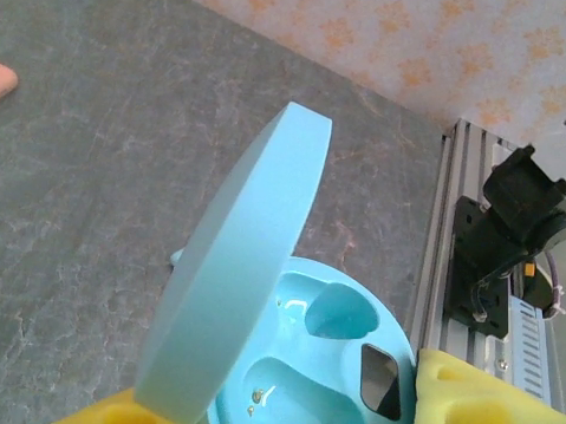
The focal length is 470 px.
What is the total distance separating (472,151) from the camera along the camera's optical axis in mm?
699

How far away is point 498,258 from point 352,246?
154 millimetres

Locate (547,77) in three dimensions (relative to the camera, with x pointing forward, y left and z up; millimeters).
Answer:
(675, -396, 202)

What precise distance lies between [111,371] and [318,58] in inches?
24.13

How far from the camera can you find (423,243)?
527 millimetres

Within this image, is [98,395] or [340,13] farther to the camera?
[340,13]

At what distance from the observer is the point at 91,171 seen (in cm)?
44.9

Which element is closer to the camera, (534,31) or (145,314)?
(145,314)

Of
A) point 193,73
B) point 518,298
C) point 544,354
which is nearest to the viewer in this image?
point 544,354

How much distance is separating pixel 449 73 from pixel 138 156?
0.50 metres

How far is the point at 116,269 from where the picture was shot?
38.9 centimetres

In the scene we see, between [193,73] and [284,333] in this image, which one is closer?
[284,333]

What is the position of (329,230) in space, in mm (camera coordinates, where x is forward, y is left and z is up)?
(494, -49, -20)

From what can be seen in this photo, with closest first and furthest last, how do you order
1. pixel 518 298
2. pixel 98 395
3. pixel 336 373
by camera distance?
pixel 336 373, pixel 98 395, pixel 518 298

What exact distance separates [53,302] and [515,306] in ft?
1.50

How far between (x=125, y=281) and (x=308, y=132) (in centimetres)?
34.5

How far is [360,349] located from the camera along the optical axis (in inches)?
3.38

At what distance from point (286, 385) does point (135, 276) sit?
33.6 cm

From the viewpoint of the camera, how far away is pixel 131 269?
393mm

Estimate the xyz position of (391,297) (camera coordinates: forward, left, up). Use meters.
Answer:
(0.460, -0.109, -0.085)

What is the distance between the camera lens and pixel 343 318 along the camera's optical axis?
0.10 metres

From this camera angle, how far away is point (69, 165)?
1.463 ft

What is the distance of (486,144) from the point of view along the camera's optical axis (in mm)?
726
